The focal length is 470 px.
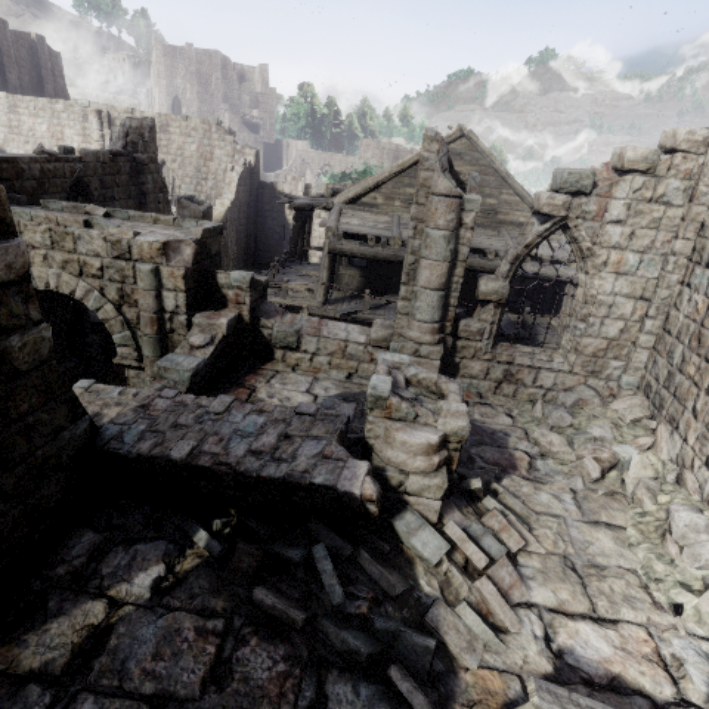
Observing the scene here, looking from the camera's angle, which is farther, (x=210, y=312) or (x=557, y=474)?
(x=210, y=312)

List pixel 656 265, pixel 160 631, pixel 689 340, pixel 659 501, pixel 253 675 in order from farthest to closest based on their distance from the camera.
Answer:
1. pixel 656 265
2. pixel 689 340
3. pixel 659 501
4. pixel 160 631
5. pixel 253 675

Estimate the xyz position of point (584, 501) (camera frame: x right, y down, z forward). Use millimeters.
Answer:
(3890, 2498, 7717)

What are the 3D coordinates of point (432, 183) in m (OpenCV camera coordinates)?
(1.56, -3.36, 9.66)

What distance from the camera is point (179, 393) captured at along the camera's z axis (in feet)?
23.8

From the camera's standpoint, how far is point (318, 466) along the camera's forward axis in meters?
5.59

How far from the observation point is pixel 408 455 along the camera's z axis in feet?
19.1

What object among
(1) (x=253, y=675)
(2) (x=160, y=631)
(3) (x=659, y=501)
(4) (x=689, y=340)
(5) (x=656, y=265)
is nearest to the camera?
(1) (x=253, y=675)

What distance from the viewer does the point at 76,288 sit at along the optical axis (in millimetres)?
10569

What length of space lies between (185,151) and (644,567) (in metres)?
34.9

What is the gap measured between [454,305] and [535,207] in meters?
2.59

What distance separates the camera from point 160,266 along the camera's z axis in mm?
10221

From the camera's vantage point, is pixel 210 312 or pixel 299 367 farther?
pixel 299 367

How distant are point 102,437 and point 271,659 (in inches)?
148

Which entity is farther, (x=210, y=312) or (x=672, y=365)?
(x=210, y=312)

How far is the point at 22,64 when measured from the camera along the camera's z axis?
129 feet

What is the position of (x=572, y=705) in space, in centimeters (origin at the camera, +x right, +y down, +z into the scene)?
(174, 280, 352)

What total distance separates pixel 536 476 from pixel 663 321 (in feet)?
15.4

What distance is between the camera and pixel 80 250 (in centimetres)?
1035

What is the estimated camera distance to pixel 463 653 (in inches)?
188

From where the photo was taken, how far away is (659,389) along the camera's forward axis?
9.60 metres

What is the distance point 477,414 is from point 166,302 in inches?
285

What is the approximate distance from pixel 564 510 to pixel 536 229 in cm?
586
